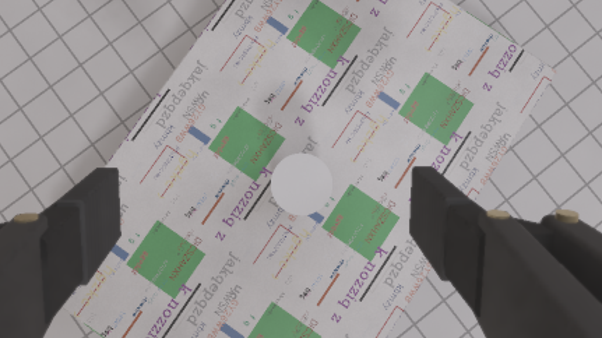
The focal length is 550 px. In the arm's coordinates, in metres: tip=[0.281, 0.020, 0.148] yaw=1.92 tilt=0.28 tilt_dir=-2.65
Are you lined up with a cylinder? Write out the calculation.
Cylinder: at (301, 185)
Where the gripper would land: (275, 192)
Error right in the picture ≈ 0.011 m
Error up in the picture ≈ 0.004 m
Picture right, in the arm's axes = (cos(yaw), sin(yaw)) = (cos(1.92), sin(1.92)) = (-0.342, 0.940)
Picture up, in the arm's axes = (-sin(yaw), cos(yaw)) = (-0.940, -0.342)
Move = error right × picture right + error up × picture up = 0.011 × (-0.342, 0.940) + 0.004 × (-0.940, -0.342) = (-0.008, 0.009) m
Goal = tip + move = (0.281, 0.020) + (-0.008, 0.009) = (0.273, 0.029) m
Length of the move = √((-0.008)² + 0.009²) = 0.012 m
Lined up (within 0.02 m)? 0.012 < 0.02, so yes
